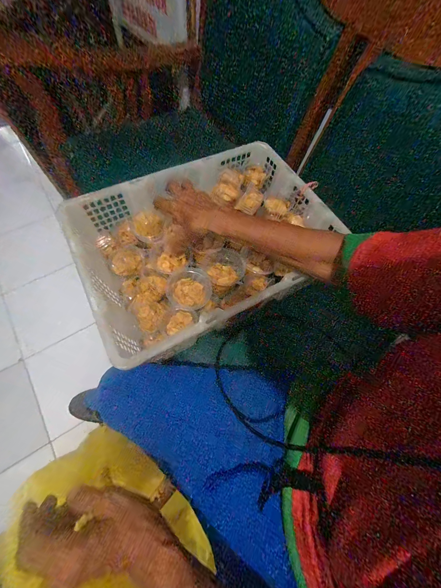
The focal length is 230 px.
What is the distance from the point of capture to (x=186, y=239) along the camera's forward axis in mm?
502

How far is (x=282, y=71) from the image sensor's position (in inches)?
14.90

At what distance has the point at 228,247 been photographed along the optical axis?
0.504 metres

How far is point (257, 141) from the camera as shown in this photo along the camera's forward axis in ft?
1.758

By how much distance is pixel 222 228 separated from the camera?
1.666 ft

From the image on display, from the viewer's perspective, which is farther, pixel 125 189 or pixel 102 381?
pixel 125 189

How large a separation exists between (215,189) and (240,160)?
0.354 feet

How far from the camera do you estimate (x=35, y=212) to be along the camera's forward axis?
1.269 meters

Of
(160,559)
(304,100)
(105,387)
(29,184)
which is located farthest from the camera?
(29,184)

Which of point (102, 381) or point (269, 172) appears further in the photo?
point (269, 172)

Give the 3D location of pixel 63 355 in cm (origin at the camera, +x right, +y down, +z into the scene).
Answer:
(-62.8, 24.7, 92.3)

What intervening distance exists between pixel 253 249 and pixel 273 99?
284mm

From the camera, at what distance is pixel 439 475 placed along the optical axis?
27.9 cm

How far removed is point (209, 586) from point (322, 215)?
21.88 inches

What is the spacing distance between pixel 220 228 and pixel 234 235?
3.5 cm

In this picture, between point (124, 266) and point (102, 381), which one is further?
point (124, 266)

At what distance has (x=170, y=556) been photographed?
24.4 centimetres

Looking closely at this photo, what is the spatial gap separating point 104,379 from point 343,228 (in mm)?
522

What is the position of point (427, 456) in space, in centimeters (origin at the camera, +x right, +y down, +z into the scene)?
(26.3, 20.7, 29.3)

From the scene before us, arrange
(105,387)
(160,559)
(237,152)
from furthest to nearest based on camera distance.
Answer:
(237,152) → (105,387) → (160,559)

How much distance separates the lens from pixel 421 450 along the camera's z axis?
0.977 ft

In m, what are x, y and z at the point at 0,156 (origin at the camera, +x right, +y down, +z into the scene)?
(-1.046, -0.651, 1.093)

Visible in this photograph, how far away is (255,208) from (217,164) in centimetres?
13.8
